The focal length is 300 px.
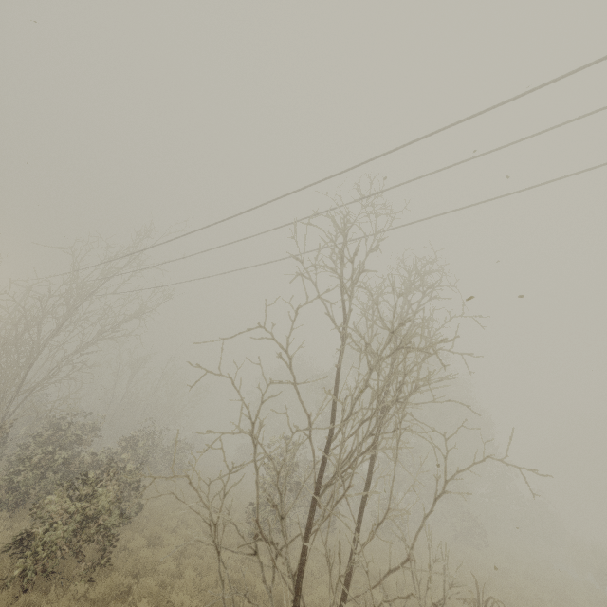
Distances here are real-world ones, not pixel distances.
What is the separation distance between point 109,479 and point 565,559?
32.1 m

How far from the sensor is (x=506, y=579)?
48.5 feet

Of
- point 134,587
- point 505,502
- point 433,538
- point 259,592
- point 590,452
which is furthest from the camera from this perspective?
point 590,452

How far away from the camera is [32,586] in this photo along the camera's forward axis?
6.63 meters

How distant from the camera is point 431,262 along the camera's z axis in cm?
1074

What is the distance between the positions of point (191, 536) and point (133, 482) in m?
2.96

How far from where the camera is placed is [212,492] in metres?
19.3

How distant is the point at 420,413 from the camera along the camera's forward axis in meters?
28.8

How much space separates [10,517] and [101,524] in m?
4.90

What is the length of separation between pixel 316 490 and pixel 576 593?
19.3 metres

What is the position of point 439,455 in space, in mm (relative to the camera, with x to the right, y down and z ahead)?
(12682, 14185, 28281)

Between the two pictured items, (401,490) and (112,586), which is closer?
(112,586)

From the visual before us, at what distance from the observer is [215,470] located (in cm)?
2967

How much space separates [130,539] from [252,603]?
8.33m

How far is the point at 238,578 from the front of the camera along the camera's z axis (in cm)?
907

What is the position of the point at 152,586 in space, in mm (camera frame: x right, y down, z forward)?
(-3914, 7324, 7852)

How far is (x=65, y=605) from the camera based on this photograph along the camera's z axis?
6285 mm

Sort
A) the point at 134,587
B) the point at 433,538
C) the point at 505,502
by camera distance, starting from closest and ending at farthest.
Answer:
the point at 134,587, the point at 433,538, the point at 505,502

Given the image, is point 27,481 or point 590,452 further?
point 590,452

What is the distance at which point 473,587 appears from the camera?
43.7 feet

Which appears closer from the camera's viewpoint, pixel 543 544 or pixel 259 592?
pixel 259 592

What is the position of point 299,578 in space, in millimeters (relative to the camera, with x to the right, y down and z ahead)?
(-67, 4340, 4797)
